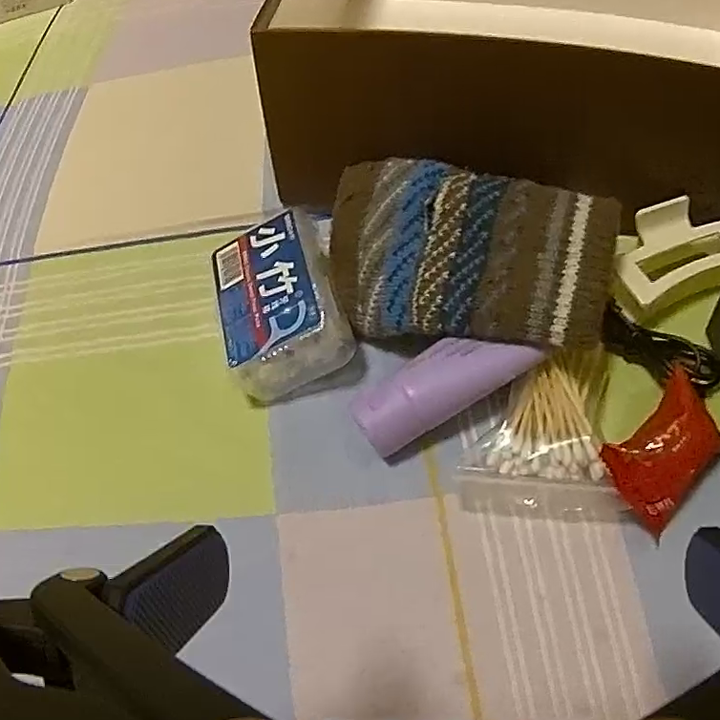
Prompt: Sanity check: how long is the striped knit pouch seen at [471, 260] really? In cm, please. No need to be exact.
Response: around 14 cm

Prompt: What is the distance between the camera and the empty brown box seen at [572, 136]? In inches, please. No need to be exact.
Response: The camera is 13 in from the empty brown box seen at [572, 136].

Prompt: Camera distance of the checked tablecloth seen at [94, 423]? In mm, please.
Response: The checked tablecloth seen at [94, 423] sits about 313 mm away.

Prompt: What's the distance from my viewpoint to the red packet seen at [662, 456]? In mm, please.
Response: Maybe 281 mm.

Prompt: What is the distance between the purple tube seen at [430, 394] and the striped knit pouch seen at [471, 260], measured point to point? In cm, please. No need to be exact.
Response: My estimate is 6 cm.

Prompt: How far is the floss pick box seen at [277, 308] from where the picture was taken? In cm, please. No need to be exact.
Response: The camera is 31 cm from the floss pick box seen at [277, 308].

